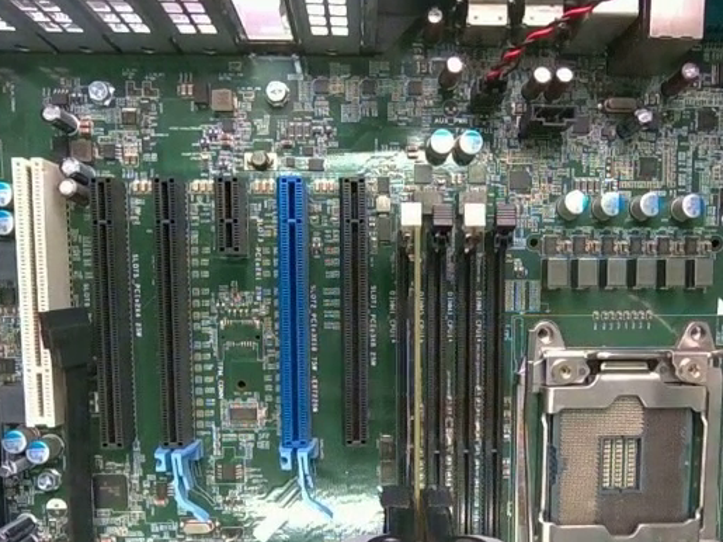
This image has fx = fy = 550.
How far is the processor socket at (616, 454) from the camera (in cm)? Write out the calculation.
Actual size ~ 6.7 cm
Opposite edges: (539, 454), (718, 454)
Size in pixels = 718 - 539 = 179 px
Depth = focal length * actual size / size in pixels = 550 * 6.7 / 179 = 20.6 cm
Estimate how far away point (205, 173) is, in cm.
18.8
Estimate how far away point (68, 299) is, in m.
0.19
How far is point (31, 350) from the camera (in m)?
0.18
